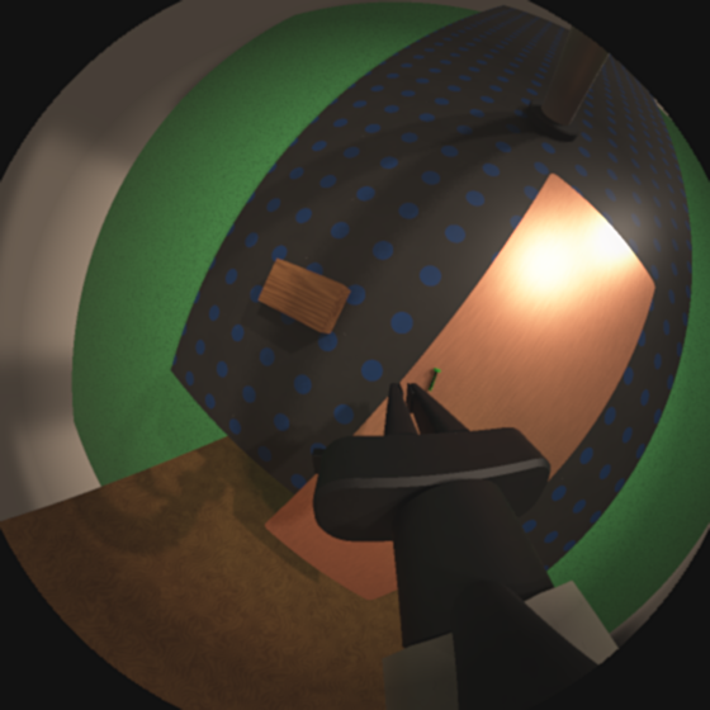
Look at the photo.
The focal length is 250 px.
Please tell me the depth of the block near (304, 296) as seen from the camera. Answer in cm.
23.9 cm.

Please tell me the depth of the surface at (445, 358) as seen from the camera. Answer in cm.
23.1 cm.

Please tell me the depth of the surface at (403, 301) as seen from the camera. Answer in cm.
24.1 cm.

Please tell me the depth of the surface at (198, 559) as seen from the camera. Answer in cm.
28.2 cm.

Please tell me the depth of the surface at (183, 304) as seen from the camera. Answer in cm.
117.4 cm.

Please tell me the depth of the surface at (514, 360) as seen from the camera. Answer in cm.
21.3 cm.

